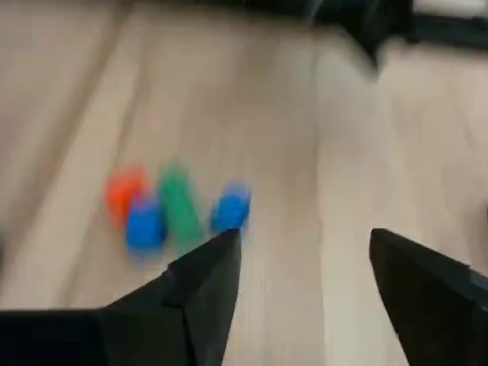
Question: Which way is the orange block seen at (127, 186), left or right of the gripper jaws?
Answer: Left.

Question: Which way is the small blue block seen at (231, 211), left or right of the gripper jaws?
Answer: Left.

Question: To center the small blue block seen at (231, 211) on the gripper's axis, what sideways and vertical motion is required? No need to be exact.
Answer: Left 5 centimetres, then down 6 centimetres.

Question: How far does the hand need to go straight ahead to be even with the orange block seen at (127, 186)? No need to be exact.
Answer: 16 centimetres.

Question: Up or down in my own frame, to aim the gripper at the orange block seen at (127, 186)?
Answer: Down.

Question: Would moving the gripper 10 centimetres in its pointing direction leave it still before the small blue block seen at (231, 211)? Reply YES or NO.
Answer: YES.

